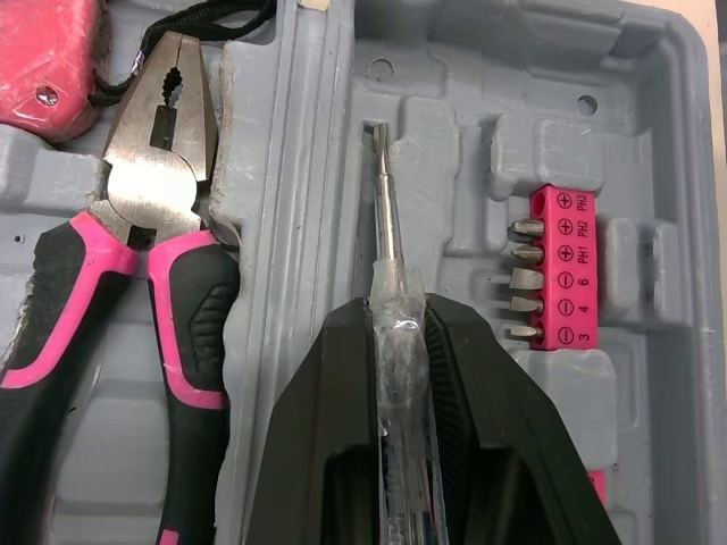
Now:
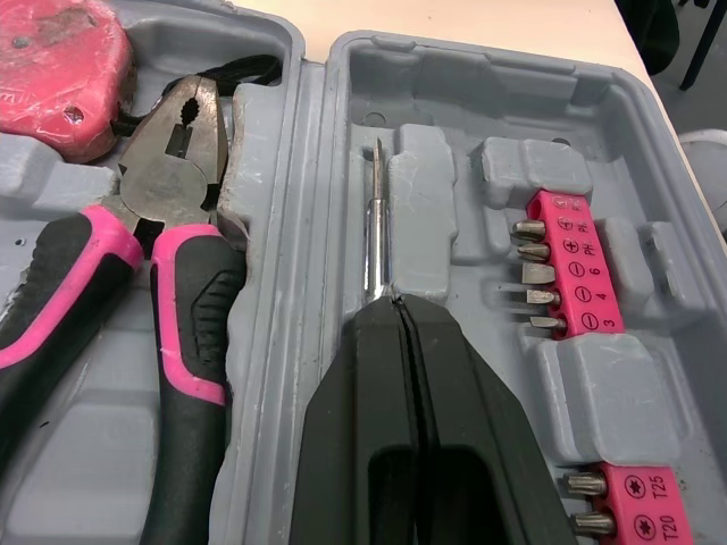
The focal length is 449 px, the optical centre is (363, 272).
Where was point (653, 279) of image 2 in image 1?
[640, 288]
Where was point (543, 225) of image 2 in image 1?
[542, 226]
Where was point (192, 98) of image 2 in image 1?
[174, 67]
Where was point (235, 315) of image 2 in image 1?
[229, 329]
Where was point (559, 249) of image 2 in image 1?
[553, 257]
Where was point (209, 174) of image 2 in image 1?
[198, 169]
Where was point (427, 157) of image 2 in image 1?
[430, 144]
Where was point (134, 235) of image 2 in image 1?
[128, 245]
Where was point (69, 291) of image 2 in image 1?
[75, 312]
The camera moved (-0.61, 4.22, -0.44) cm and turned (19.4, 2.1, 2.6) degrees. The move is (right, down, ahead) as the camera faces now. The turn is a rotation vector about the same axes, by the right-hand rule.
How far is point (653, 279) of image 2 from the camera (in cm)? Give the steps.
Same point in image 1: (640, 288)
Lens distortion: small
Corrected for the turn = (640, 288) rotated by (-19.4, -2.1, -2.6) degrees = (639, 433)
Disparity in y = 433 - 279 = 154 px
Pixels from centre = 433 - 272 = 161 px
Depth = (focal length × move down - pixels from centre × move ahead) / disparity = (449 × 4.22 - 161 × (-0.44)) / 154 = (1894.78 - (-70.84)) / 154 = 1965.62 / 154 = 12.8 cm
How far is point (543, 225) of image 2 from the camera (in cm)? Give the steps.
Same point in image 1: (542, 226)
Lens distortion: small
Corrected for the turn = (542, 226) rotated by (-19.4, -2.1, -2.6) degrees = (528, 372)
Disparity in y = 372 - 225 = 147 px
Pixels from centre = 372 - 272 = 100 px
Depth = (focal length × move down - pixels from centre × move ahead) / disparity = (449 × 4.22 - 100 × (-0.44)) / 147 = (1894.78 - (-44)) / 147 = 1938.78 / 147 = 13.2 cm
